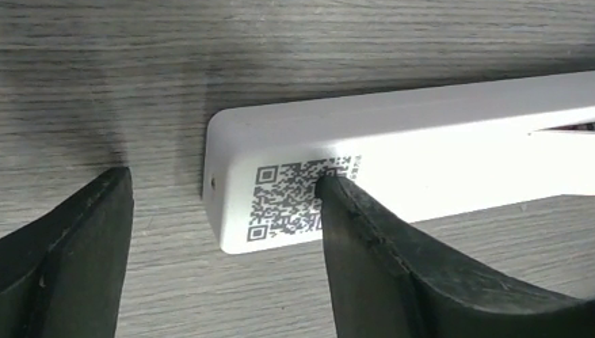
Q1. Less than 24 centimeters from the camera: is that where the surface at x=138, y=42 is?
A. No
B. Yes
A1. B.

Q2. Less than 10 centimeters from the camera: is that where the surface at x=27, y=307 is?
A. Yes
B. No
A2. A.

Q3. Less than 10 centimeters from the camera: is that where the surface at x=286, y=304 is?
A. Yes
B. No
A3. B.

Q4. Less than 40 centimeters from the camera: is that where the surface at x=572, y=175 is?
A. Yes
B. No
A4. A.

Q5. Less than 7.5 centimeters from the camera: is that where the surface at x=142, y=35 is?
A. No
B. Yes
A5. A.

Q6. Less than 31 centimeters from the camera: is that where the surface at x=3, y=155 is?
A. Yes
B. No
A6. A.

